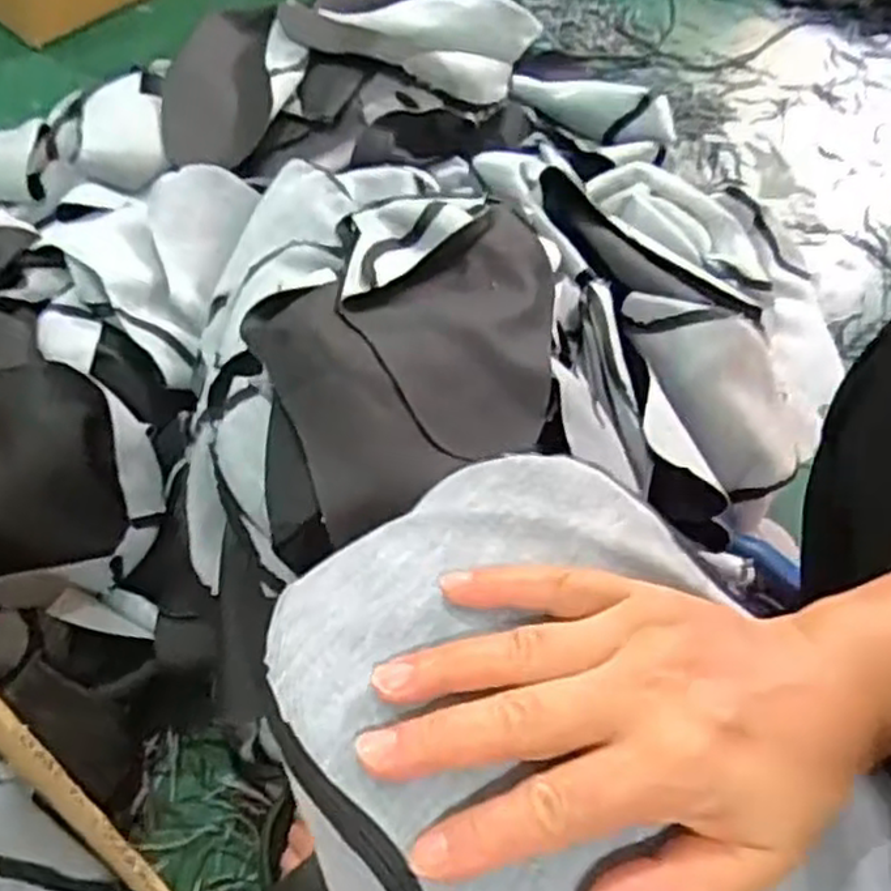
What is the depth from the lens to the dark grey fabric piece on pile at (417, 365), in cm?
66.3
